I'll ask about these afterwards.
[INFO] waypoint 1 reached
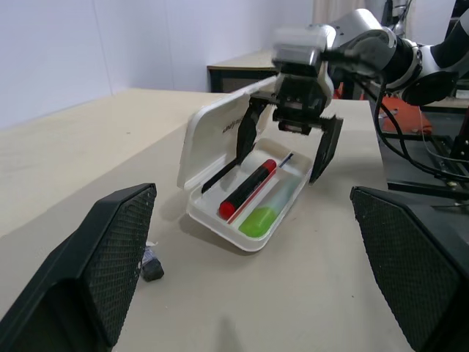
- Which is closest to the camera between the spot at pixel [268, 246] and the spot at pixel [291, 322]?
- the spot at pixel [291, 322]
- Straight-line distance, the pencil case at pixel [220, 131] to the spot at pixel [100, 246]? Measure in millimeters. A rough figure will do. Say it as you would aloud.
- two hundred thirty-eight millimetres
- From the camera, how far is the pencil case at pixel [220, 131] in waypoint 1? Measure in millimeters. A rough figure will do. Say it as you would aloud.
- two hundred ninety-three millimetres
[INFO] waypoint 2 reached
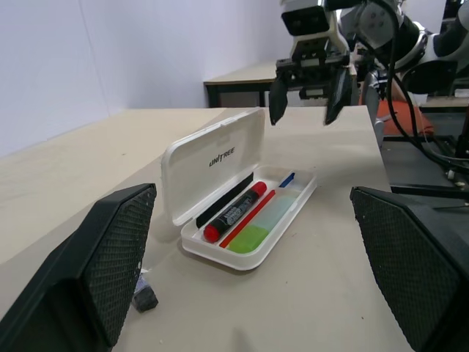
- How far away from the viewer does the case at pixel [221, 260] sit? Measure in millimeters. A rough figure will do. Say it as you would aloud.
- two hundred forty-nine millimetres
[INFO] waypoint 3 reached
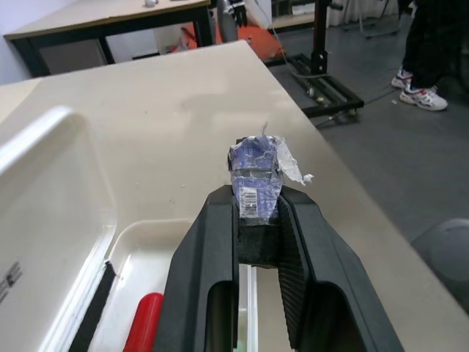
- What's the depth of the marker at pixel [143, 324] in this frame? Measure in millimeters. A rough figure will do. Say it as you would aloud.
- one hundred forty-four millimetres
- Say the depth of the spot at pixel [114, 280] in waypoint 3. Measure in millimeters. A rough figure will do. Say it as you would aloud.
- one hundred seventy-seven millimetres
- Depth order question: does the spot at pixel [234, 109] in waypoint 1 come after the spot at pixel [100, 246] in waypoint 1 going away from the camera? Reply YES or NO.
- YES
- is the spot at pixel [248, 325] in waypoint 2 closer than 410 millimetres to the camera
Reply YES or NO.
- YES
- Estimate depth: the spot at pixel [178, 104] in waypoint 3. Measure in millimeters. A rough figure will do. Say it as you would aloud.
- three hundred eighty-three millimetres
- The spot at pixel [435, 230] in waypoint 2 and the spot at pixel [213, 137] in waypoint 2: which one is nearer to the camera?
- the spot at pixel [435, 230] in waypoint 2
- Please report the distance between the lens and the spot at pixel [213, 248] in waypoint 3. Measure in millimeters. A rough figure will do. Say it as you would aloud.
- sixty-five millimetres
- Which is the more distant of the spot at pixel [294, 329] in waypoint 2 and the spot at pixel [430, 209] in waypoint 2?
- the spot at pixel [294, 329] in waypoint 2
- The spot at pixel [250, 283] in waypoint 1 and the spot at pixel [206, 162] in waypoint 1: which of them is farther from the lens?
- the spot at pixel [206, 162] in waypoint 1
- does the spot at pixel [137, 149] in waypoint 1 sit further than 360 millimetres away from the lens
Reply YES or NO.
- YES
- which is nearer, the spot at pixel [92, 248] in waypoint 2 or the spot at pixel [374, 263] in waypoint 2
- the spot at pixel [92, 248] in waypoint 2
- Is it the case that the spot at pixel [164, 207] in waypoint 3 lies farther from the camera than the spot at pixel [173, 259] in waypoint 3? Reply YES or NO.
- YES
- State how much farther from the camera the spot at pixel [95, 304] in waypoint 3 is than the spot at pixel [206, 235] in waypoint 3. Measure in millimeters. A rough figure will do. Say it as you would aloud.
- ninety-five millimetres
